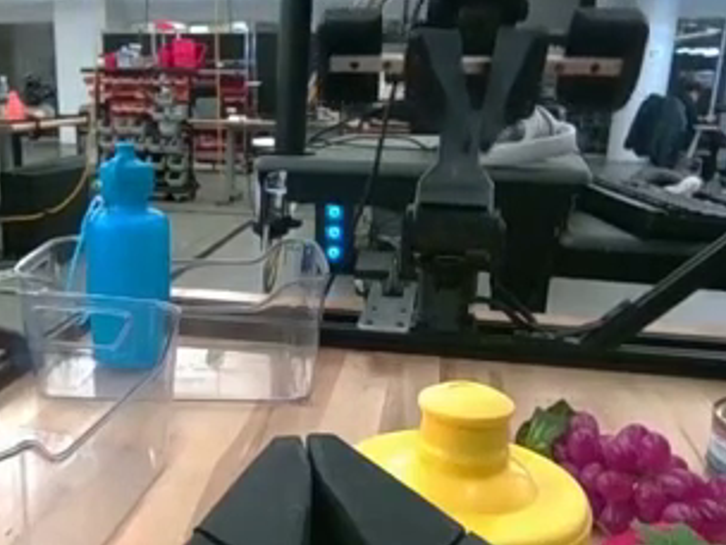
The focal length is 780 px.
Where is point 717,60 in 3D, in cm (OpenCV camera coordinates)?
(224.2, -134.8, 550.4)

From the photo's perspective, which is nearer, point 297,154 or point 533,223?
point 533,223

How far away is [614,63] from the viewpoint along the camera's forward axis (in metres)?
0.49

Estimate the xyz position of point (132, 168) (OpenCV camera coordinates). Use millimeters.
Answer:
(-199, -90, 651)

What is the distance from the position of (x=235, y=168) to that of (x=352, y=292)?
192.17 inches

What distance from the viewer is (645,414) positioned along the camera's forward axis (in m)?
0.66

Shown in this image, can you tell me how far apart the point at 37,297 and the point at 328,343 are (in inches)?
11.61

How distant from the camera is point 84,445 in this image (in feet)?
1.20

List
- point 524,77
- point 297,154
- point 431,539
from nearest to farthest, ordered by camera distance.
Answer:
point 431,539
point 524,77
point 297,154

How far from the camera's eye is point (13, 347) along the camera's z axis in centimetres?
63.9

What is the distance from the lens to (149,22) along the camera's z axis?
542.4cm

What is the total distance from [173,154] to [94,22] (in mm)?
1081

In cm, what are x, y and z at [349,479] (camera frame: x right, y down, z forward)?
(-0.2, 2.4, 8.9)

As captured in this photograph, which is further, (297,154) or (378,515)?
(297,154)

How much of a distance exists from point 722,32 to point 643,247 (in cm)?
502.1

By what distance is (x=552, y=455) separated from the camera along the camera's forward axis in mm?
500

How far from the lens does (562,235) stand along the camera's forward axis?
1106 millimetres

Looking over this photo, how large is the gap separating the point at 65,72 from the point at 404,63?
5466 mm

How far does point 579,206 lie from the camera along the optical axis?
4.238 ft

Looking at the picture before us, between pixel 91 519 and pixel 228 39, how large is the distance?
5.40 m

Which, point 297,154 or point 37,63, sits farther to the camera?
point 37,63

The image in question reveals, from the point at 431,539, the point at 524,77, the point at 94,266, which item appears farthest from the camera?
the point at 94,266

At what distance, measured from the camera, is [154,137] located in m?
5.46
